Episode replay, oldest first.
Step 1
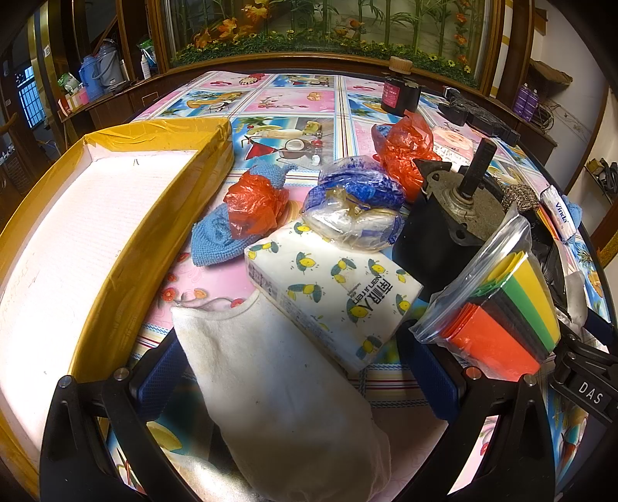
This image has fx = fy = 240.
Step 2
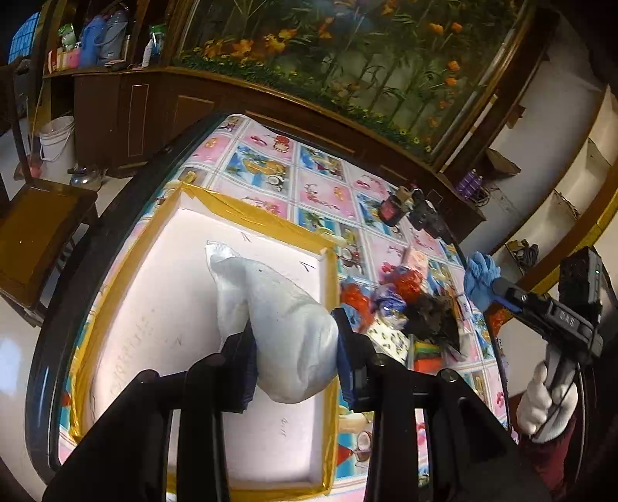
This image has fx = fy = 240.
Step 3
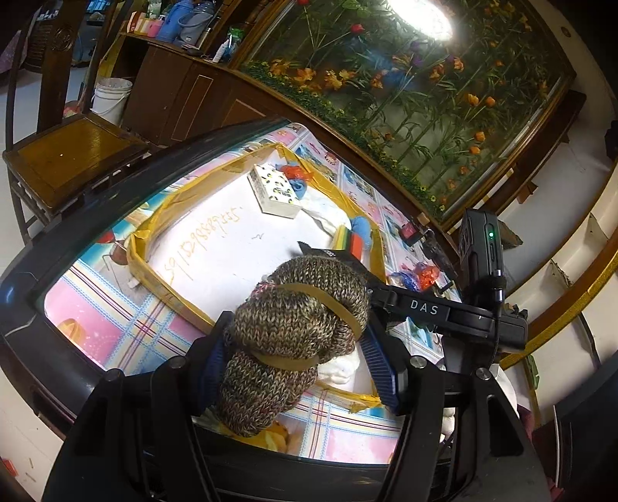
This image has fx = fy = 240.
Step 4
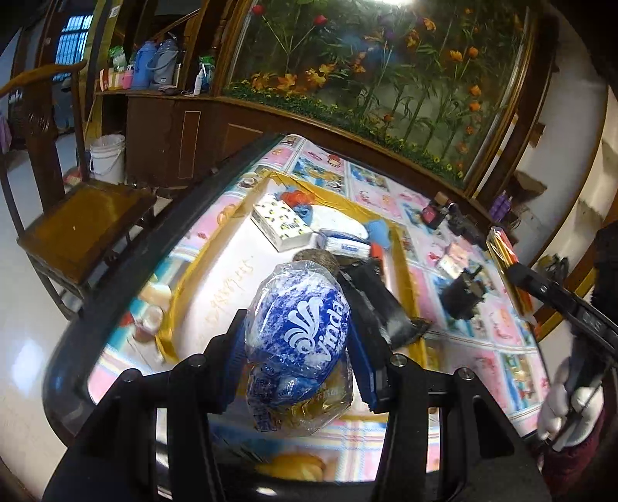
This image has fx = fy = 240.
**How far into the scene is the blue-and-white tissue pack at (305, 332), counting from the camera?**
The camera is 9.0 centimetres from the blue-and-white tissue pack at (305, 332).

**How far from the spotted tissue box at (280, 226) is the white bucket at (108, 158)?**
I get 170.5 centimetres.

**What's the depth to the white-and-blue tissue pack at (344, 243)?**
I'd say 26.0 centimetres.

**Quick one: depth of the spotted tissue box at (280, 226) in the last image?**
29.0 centimetres from the camera.

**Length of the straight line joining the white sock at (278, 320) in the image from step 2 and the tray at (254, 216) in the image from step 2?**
Around 22.5 centimetres.

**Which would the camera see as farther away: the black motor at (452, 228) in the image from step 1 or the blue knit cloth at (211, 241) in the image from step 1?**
That's the blue knit cloth.

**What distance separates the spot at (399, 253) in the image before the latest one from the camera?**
It's roughly 51.1 centimetres from the lens.

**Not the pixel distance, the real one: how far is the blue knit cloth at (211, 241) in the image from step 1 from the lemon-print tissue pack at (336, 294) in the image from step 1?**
roughly 7.0 centimetres

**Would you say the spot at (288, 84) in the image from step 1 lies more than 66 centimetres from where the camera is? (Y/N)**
N.

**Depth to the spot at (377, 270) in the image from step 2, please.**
Somewhere near 40.0 centimetres.

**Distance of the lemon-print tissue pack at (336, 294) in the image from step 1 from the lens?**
It's 9.5 centimetres away.

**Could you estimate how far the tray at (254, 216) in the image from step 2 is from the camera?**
Estimated at 30.6 centimetres.

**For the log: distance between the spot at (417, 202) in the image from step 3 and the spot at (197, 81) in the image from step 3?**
Around 159.7 centimetres, point to point.

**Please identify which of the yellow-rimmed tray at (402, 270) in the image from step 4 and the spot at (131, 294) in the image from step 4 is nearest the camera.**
The spot at (131, 294) in the image from step 4 is closer to the camera.

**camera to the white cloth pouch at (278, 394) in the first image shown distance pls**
The depth is 8.6 centimetres.

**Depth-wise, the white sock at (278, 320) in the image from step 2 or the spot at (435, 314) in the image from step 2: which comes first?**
The white sock at (278, 320) in the image from step 2.

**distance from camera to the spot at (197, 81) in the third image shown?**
It's about 104.8 centimetres away.

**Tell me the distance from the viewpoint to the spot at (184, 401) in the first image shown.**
Somewhere near 8.8 centimetres.

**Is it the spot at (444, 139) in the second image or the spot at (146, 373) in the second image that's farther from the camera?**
The farther one is the spot at (444, 139) in the second image.

